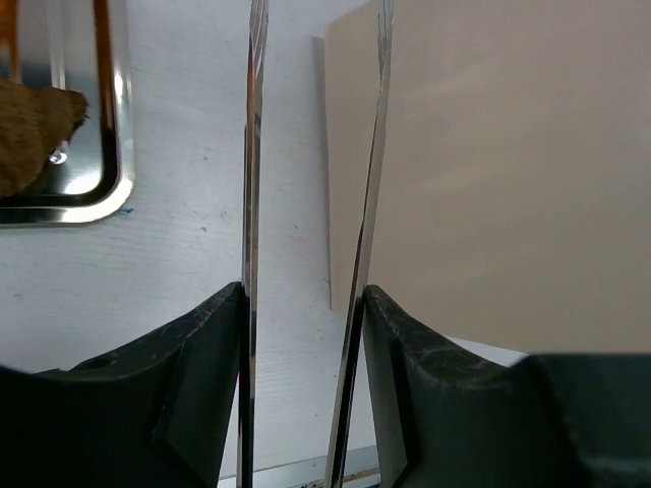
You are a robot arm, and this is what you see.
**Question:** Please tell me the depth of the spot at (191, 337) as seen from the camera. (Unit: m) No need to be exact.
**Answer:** 0.09m

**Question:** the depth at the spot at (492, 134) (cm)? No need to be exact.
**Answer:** 24cm

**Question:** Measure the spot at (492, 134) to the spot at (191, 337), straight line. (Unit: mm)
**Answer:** 223mm

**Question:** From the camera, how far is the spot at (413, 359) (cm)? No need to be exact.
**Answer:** 8cm

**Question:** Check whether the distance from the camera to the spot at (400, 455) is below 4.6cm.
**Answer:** No

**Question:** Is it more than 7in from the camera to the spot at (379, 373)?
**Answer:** No

